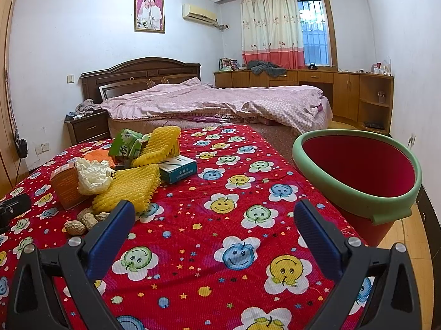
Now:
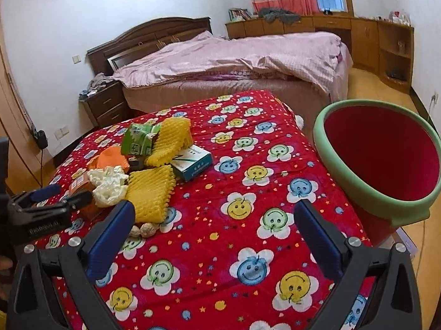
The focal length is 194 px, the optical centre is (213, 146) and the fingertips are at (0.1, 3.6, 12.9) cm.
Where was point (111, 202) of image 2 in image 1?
[93, 188]
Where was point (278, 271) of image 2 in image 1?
[267, 256]
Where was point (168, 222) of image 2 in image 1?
[150, 214]
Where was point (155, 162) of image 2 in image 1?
[143, 160]
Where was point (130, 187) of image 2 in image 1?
[114, 181]
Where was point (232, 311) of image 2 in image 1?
[219, 297]
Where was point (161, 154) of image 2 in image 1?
[149, 154]
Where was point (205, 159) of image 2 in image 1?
[190, 165]
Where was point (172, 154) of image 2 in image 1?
[160, 156]
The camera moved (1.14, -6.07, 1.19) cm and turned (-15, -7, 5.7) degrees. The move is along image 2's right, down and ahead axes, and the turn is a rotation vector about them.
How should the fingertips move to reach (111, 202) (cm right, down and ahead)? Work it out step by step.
Same point in image 1: (93, 188)
Lens distortion: significant, but it mostly cancels in the depth
Corrected for the turn = (93, 188) rotated by (15, 7, -5.7) degrees = (128, 145)
Parallax in y = 145 - 202 = -57 px
Pixels from centre = 145 - 146 = -1 px
Depth = (focal length * move down - pixels from centre * move ahead) / parallax = (194 * (-6.07) - (-1) * 1.19) / (-57) = (-1177.58 - (-1.19)) / (-57) = -1176.39 / (-57) = 20.6 cm
Right of the camera ≈ -12.5 cm
Down from the camera ≈ 7.0 cm
Offset = (right, down, depth) - fingertips = (-12.5, 7.0, 20.6) - (0.1, 3.6, 12.9) = (-12.6, 3.4, 7.7) cm
Would closing now pinch that exact spot? no
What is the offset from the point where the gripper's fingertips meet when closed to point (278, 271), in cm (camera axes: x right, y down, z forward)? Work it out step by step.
Same point in image 1: (267, 256)
Lens distortion: too large to triangulate
Depth by eye ≈ 13.2 cm
Right of the camera ≈ 5.5 cm
Down from the camera ≈ 10.7 cm
Offset = (right, down, depth) - fingertips = (5.5, 10.7, 13.2) - (0.1, 3.6, 12.9) = (5.4, 7.1, 0.3) cm
Would closing now pinch that exact spot? no
